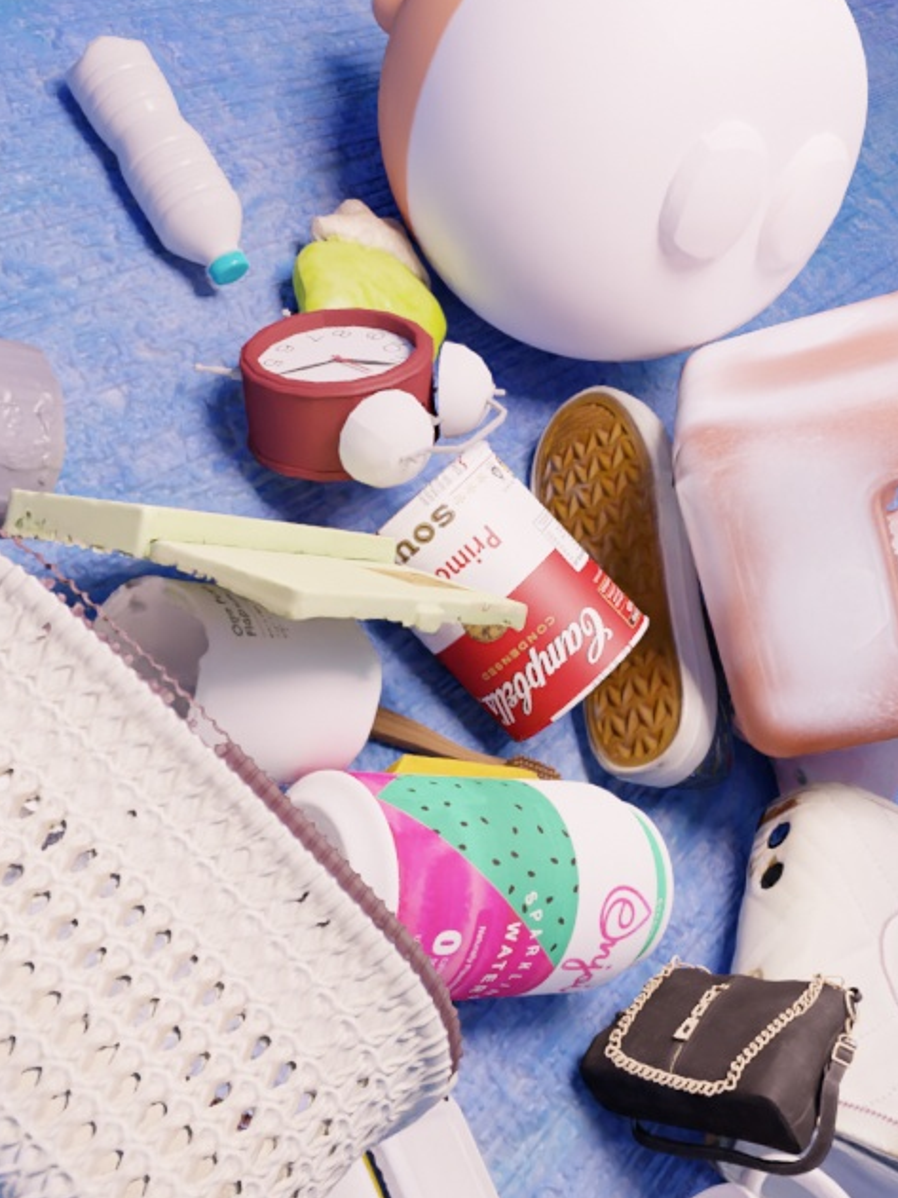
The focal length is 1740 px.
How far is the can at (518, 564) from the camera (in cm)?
81.5
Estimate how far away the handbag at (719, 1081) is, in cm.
72.6
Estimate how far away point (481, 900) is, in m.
0.657
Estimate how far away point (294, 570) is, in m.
0.670
